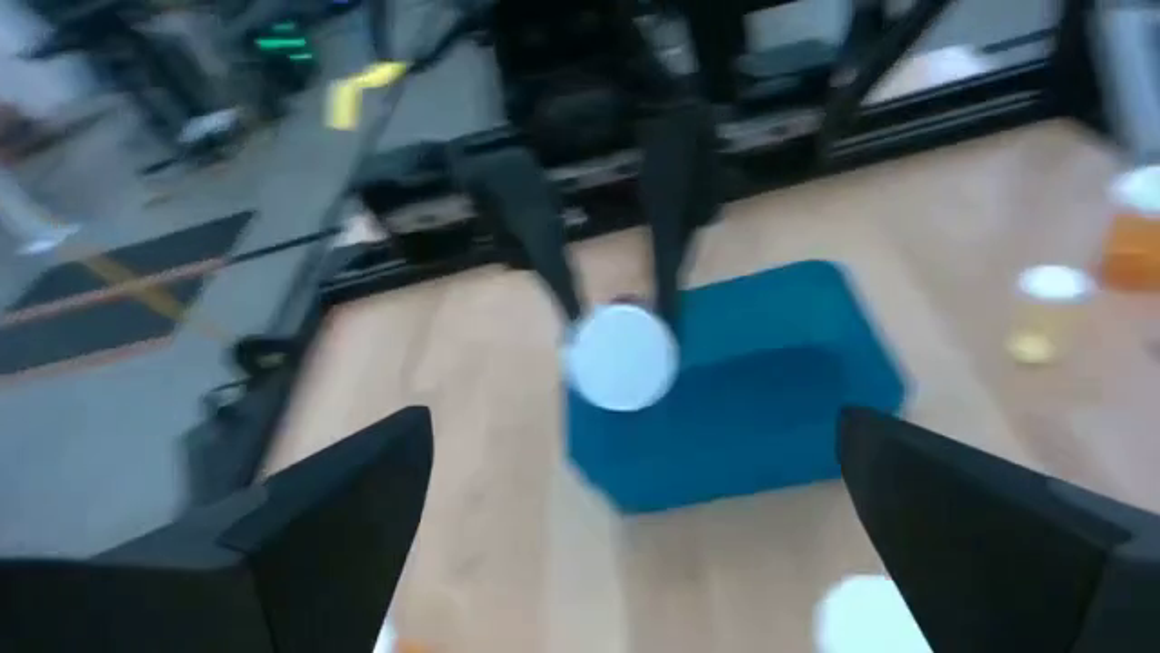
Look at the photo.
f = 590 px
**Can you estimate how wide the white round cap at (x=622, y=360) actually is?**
about 0.027m

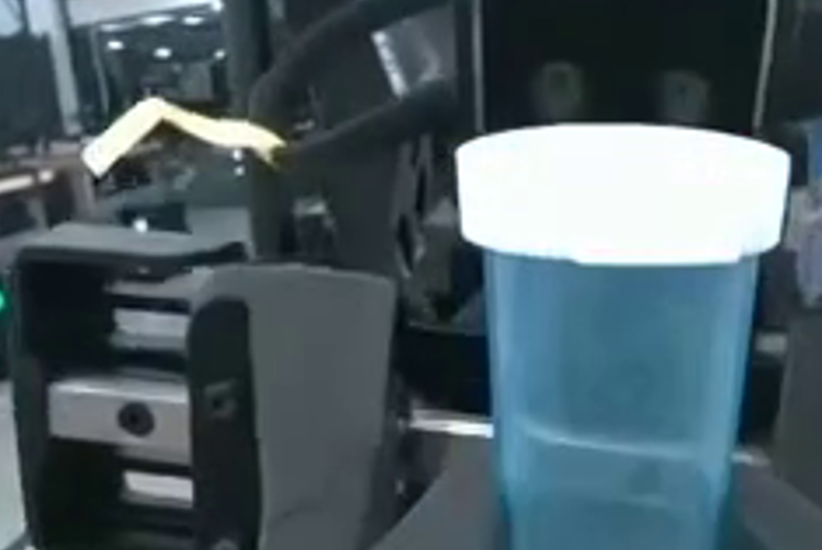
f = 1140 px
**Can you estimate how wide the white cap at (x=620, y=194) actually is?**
about 0.011m

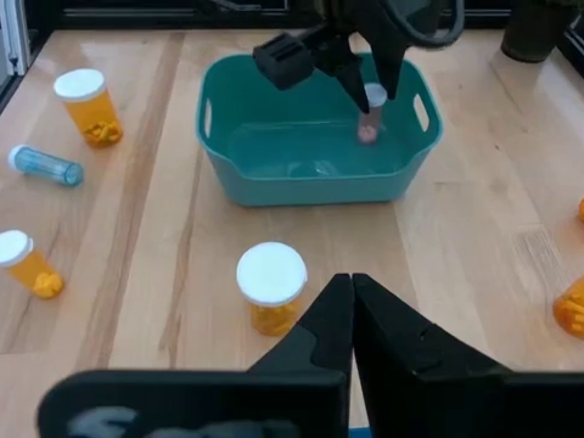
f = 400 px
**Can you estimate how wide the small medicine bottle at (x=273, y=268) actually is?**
about 0.039m

